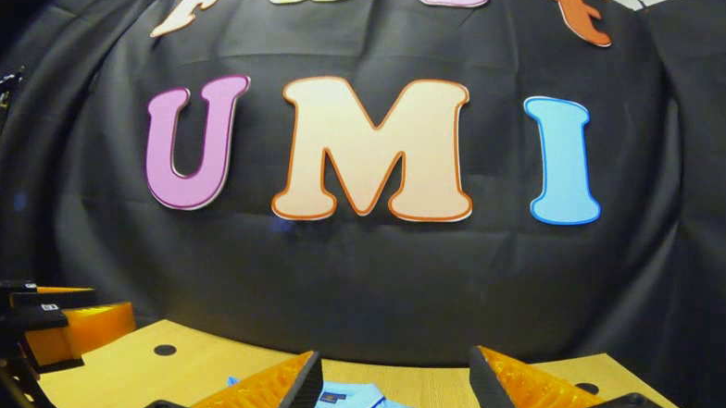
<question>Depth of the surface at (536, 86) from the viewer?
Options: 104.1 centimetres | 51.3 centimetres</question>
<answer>51.3 centimetres</answer>
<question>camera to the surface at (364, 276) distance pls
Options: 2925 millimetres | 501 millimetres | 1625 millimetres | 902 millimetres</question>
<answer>501 millimetres</answer>
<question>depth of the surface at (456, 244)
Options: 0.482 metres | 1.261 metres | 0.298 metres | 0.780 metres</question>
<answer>0.482 metres</answer>
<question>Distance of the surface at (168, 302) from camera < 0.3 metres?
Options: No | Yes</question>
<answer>No</answer>
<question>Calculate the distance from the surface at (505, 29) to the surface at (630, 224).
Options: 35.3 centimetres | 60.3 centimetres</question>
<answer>60.3 centimetres</answer>
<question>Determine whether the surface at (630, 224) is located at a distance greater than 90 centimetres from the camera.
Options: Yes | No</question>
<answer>No</answer>
